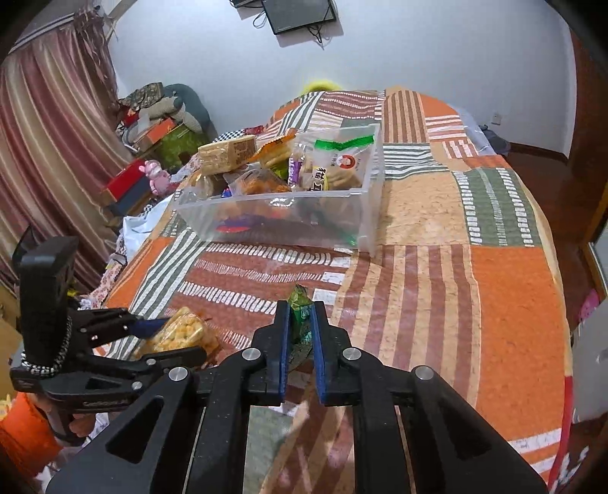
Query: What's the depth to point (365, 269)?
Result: Close to 21.3 centimeters.
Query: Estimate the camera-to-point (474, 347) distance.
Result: Roughly 12.6 centimeters.
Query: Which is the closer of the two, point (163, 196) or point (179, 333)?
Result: Closer: point (179, 333)
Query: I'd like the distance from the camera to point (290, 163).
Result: I'd say 22.1 centimeters.
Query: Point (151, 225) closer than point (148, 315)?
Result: no
